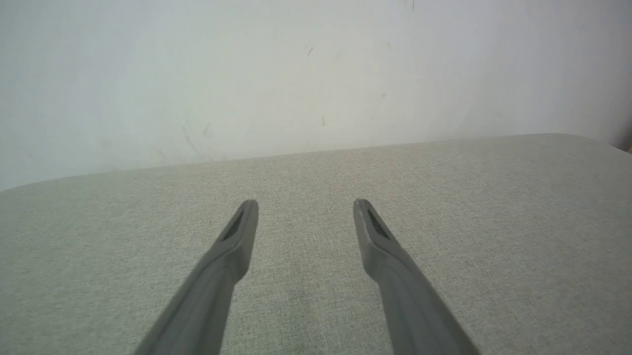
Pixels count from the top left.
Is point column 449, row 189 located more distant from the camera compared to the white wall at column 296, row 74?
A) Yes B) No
B
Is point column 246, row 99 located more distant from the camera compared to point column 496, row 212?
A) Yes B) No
A
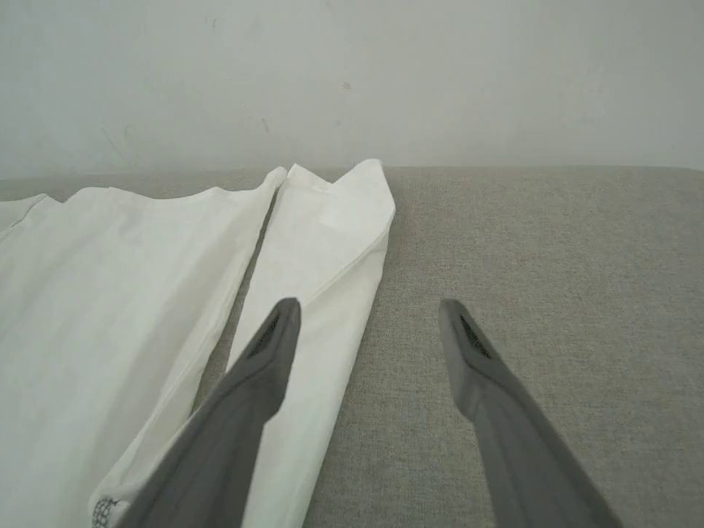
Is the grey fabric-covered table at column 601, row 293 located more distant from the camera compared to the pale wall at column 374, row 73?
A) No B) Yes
A
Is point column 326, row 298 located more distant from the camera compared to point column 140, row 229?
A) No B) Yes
A
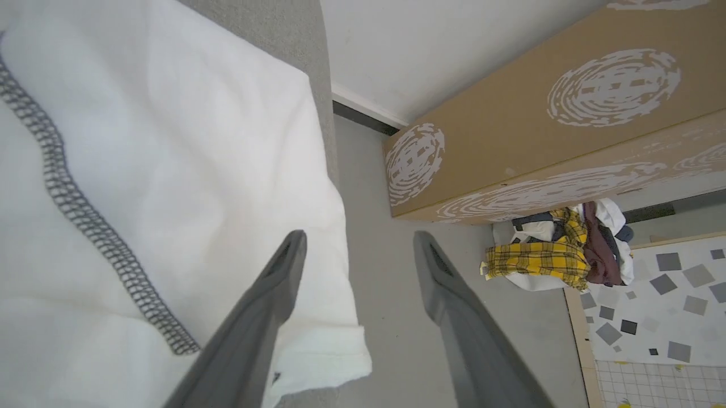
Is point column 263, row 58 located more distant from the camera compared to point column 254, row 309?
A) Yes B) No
A
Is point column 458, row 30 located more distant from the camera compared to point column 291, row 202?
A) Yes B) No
A
